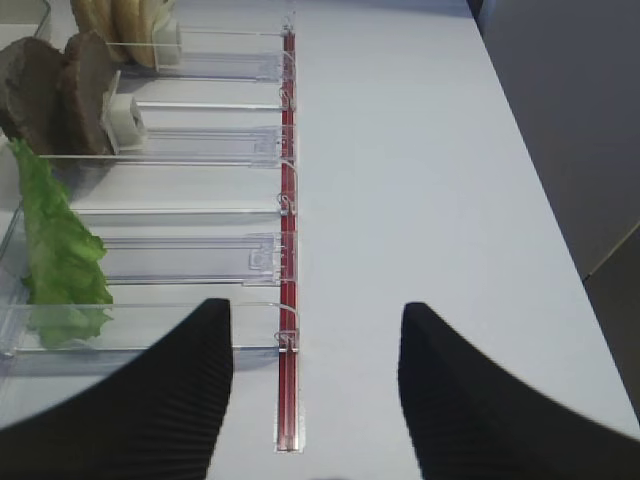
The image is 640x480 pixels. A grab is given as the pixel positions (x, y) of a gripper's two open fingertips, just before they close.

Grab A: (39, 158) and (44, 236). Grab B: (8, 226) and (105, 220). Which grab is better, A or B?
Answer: B

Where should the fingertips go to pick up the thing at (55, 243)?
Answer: [[4, 237], [94, 194]]

